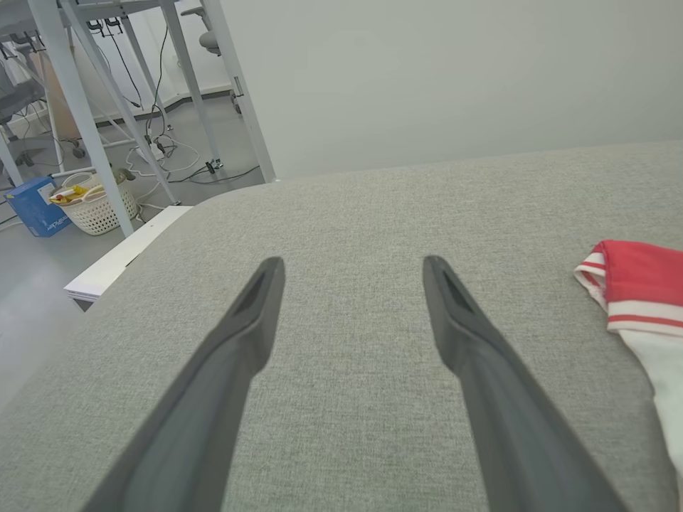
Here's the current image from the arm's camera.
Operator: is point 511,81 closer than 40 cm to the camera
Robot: no
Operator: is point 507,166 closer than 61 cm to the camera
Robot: yes
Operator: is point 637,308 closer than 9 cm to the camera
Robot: no
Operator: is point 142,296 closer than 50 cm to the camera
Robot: yes
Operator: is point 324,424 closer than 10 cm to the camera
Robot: no
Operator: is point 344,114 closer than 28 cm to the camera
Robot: no
